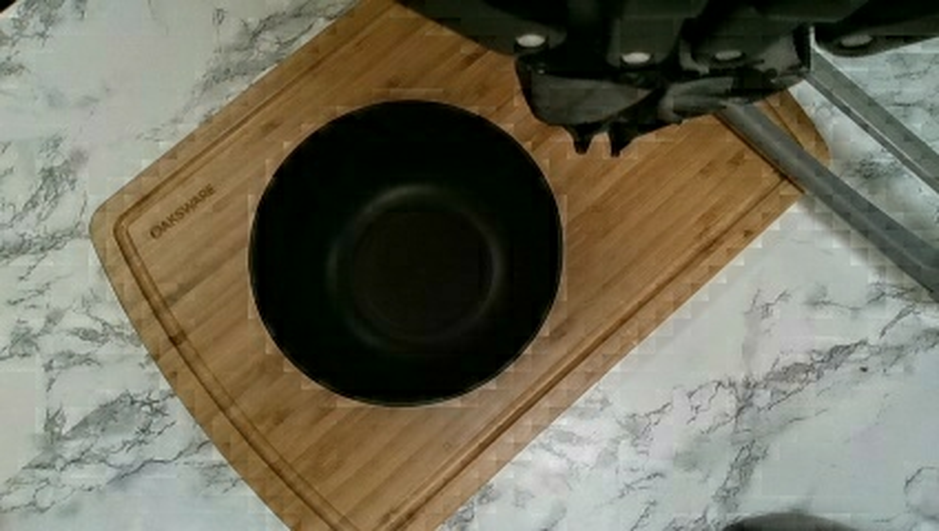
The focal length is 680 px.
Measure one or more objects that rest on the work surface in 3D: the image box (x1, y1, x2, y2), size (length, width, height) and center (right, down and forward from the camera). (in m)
1. dark round object: [248, 102, 560, 405], [0.165, 0.161, 0.082], [-0.033, -0.003, 0.409] m

